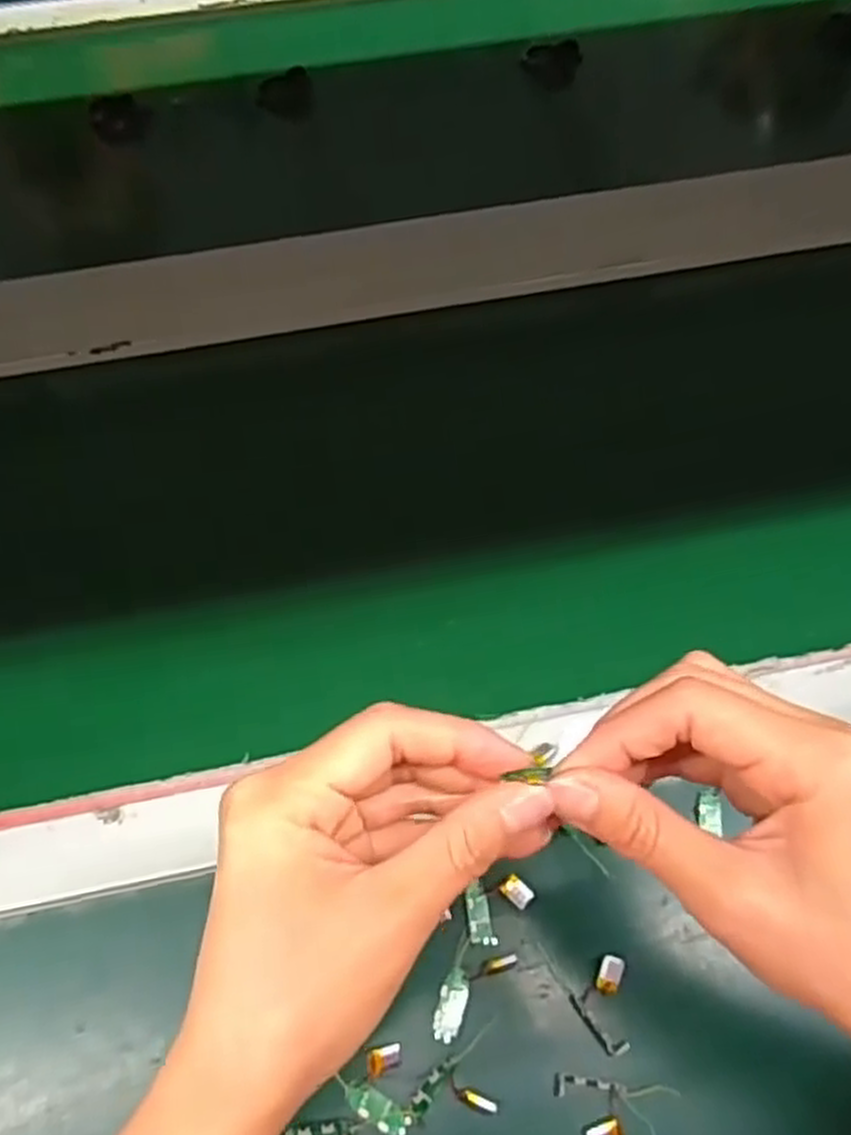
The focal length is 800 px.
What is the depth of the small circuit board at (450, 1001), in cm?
35.9
